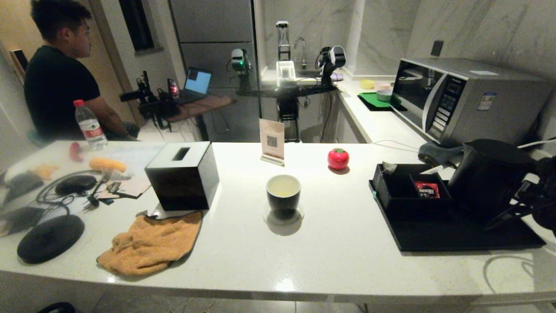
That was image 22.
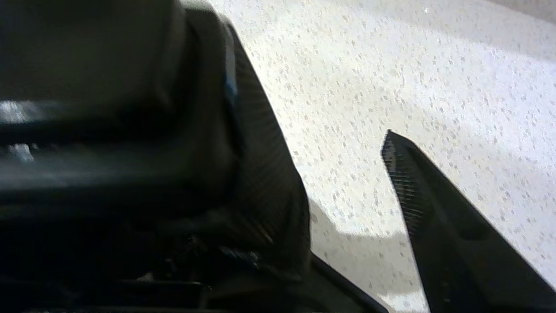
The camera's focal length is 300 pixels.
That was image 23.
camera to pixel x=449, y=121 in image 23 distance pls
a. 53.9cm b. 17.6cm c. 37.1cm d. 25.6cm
d.
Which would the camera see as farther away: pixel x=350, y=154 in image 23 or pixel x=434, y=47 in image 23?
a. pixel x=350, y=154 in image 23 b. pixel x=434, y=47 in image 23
b.
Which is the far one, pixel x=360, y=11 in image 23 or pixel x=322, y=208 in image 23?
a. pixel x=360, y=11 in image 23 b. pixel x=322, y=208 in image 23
a.
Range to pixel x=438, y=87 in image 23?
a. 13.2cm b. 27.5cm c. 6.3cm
b.
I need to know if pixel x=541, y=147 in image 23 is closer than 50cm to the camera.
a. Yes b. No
a.
